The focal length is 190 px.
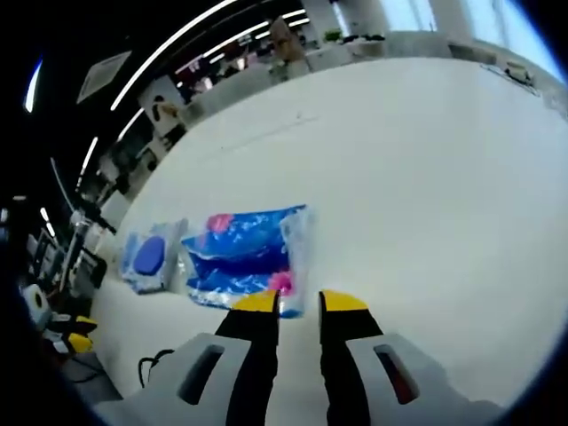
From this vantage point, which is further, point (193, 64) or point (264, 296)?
point (193, 64)

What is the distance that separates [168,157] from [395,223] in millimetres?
914

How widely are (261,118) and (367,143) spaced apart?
0.34m

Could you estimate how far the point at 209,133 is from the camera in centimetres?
60.2

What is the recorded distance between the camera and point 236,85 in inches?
34.27

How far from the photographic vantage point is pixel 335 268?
0.14 metres

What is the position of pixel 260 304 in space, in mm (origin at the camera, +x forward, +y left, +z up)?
(83, 16, -48)

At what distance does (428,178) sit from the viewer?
15.7 centimetres

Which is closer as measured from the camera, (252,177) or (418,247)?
(418,247)

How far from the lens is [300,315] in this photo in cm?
12.7

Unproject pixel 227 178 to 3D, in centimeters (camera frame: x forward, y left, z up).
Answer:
(30.5, 11.2, 4.9)

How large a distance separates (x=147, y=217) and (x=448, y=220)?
1.834 feet

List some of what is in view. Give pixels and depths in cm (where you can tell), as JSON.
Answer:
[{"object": "cable", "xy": [153, 364]}, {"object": "wipes pack", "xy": [152, 257], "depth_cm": 23.1}, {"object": "small blue packet", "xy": [244, 257], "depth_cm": 15.4}]

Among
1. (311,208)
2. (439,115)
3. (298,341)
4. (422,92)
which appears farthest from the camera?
(422,92)

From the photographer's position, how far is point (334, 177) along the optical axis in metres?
0.21

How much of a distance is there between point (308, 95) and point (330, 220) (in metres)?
0.44

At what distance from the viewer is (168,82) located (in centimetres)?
259.5

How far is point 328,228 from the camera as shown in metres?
0.17
